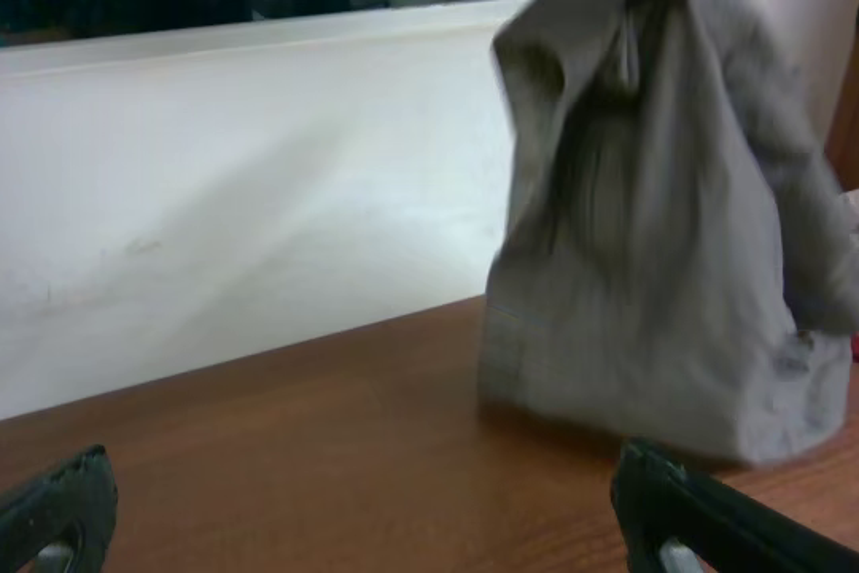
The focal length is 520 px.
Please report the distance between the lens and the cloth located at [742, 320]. Approximately 37.1 cm
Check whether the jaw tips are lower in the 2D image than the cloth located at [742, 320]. Yes
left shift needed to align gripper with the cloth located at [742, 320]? No
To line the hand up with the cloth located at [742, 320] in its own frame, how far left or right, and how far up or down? Right 27.2 cm; down 11.3 cm
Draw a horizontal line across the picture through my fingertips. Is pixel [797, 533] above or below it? Below
